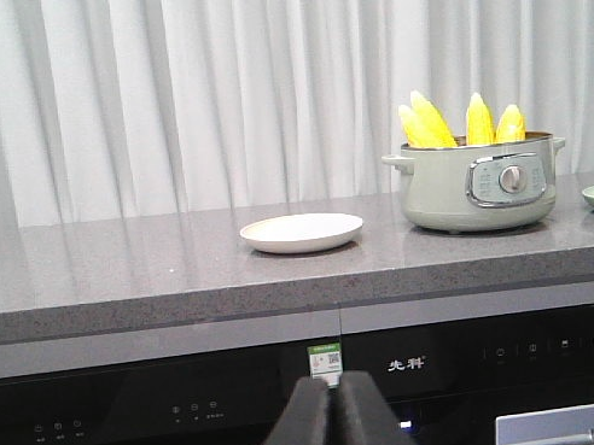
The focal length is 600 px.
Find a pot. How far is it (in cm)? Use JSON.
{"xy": [465, 187], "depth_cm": 86.3}
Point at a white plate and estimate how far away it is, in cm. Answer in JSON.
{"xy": [279, 240], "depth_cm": 85.8}
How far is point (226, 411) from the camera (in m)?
0.809
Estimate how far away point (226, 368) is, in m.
0.794
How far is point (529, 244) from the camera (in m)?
0.830
